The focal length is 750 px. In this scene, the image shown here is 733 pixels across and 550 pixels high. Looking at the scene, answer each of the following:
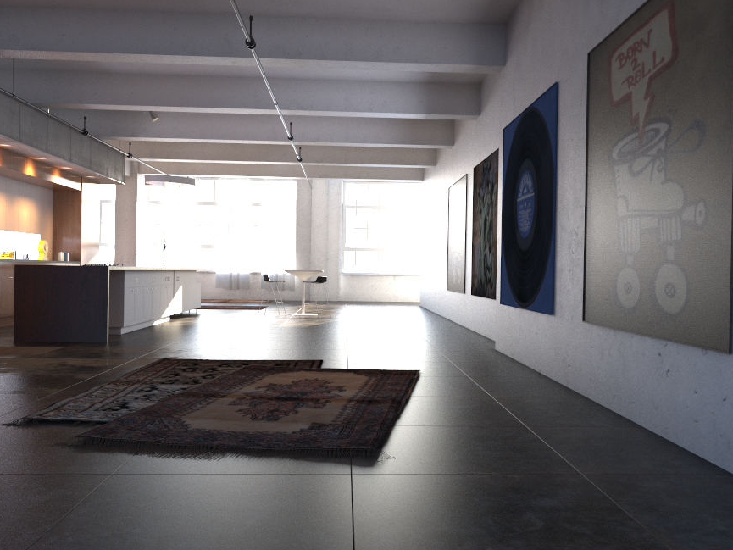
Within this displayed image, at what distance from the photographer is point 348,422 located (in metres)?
4.59

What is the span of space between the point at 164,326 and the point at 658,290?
926cm

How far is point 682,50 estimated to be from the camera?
4196 millimetres

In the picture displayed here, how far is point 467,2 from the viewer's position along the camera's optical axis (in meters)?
8.36

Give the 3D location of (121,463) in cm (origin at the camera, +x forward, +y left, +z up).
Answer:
(368, 119, -92)

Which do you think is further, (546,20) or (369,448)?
(546,20)

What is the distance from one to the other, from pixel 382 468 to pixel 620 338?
2276 mm

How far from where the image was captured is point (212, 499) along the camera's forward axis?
3.12 metres

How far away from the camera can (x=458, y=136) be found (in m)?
14.2

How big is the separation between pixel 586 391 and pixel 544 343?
4.21ft

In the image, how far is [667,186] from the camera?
4368mm

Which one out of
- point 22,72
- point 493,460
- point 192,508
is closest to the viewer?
point 192,508

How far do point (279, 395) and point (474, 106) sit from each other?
7712 mm

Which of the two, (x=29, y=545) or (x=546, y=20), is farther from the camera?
(x=546, y=20)

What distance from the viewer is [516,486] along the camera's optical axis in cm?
336

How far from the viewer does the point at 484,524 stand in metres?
2.84

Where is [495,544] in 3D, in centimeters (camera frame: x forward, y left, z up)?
(263, -46, -95)

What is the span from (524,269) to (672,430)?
12.2 ft

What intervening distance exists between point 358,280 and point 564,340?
56.4 ft

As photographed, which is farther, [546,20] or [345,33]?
[345,33]

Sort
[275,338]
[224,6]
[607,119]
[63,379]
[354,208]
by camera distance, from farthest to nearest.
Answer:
1. [354,208]
2. [275,338]
3. [224,6]
4. [63,379]
5. [607,119]

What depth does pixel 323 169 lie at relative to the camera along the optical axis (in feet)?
67.4

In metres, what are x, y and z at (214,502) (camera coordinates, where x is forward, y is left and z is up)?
(3.08, 0.62, -0.93)
